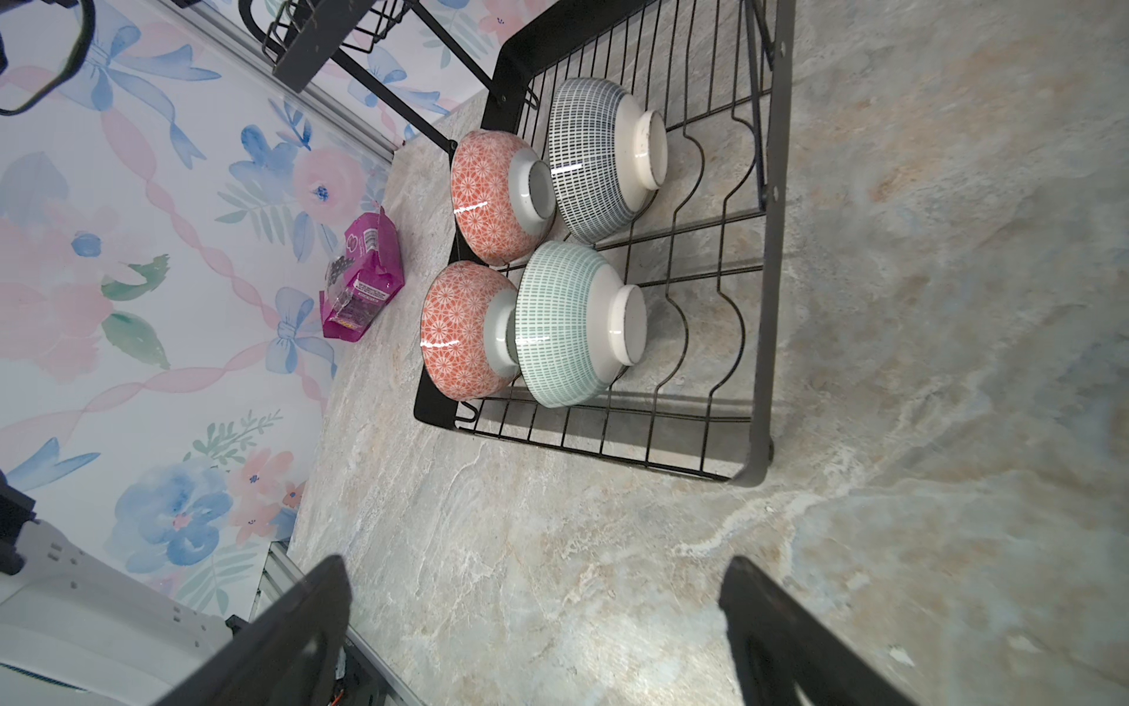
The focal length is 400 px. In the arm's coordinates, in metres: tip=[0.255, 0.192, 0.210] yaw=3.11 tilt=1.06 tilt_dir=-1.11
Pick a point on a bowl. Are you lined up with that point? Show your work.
Bowl: pixel (578, 315)
Spot straight below the gripper: (756, 557)
Error right in the image ≈ -0.052 m
Error up in the image ≈ 0.126 m
Image right, in the arm's axes = (cos(yaw), sin(yaw)) = (cos(3.11), sin(3.11)) = (-1.000, 0.032)
Image up, in the arm's axes = (-sin(yaw), cos(yaw)) = (-0.032, -1.000)
Move = error right × image right + error up × image up = -0.052 × (-1.000, 0.032) + 0.126 × (-0.032, -1.000) = (0.048, -0.128) m
New position = tip + move = (0.255, 0.192) + (0.048, -0.128) = (0.303, 0.064) m
Length of the move = √(0.048² + (-0.128)²) = 0.137 m
Lined up (within 0.02 m)? 0.137 ≥ 0.02, so no
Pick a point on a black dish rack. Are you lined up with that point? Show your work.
Black dish rack: pixel (700, 57)
Spot straight below the gripper: (756, 557)
Error right in the image ≈ 0.032 m (measured in the arm's xy plane; from this camera angle, the point appears left of the landing spot)
Error up in the image ≈ 0.375 m
Image right, in the arm's axes = (cos(yaw), sin(yaw)) = (cos(3.11), sin(3.11)) = (-1.000, 0.032)
Image up, in the arm's axes = (-sin(yaw), cos(yaw)) = (-0.032, -1.000)
Move = error right × image right + error up × image up = 0.032 × (-1.000, 0.032) + 0.375 × (-0.032, -1.000) = (-0.044, -0.374) m
New position = tip + move = (0.255, 0.192) + (-0.044, -0.374) = (0.211, -0.182) m
Length of the move = √((-0.044)² + (-0.374)²) = 0.377 m
Lined up (within 0.02 m)? 0.377 ≥ 0.02, so no
